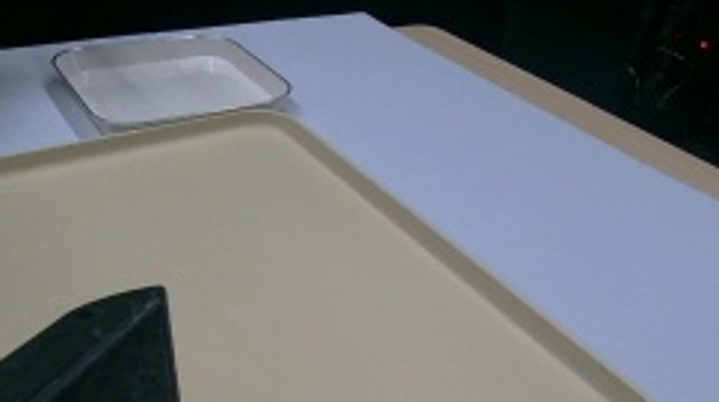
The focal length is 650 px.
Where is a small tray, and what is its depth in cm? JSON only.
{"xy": [155, 81], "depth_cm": 53.2}
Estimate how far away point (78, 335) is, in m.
0.073
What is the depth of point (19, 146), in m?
0.426
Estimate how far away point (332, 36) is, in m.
0.668
